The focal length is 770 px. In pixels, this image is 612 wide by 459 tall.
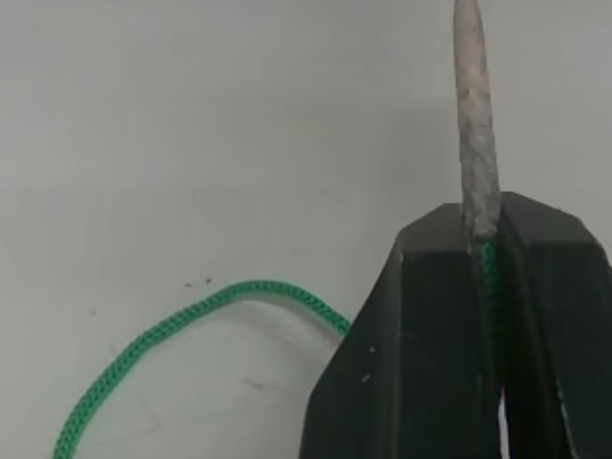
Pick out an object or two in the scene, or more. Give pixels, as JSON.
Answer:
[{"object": "lace", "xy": [88, 403]}]

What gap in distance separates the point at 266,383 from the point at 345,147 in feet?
0.157

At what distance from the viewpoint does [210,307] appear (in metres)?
0.138

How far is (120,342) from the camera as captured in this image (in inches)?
5.36

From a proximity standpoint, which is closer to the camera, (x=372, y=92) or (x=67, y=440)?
(x=67, y=440)

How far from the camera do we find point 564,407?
0.062 metres

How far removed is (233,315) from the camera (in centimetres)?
13.8

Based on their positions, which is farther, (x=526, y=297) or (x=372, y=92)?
(x=372, y=92)

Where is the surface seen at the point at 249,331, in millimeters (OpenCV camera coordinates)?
(-9, 17, 138)

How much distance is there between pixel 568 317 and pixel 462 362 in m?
0.012

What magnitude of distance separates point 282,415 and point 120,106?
0.226 feet

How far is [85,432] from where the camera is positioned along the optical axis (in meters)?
0.131

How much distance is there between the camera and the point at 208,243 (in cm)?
14.4

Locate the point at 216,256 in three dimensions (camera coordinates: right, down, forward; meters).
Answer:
(-0.016, 0.005, 0.143)

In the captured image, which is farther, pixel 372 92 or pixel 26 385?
pixel 372 92

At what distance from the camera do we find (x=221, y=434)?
0.131 meters

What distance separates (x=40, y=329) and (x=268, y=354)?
0.038 metres

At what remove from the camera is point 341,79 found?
0.160 m
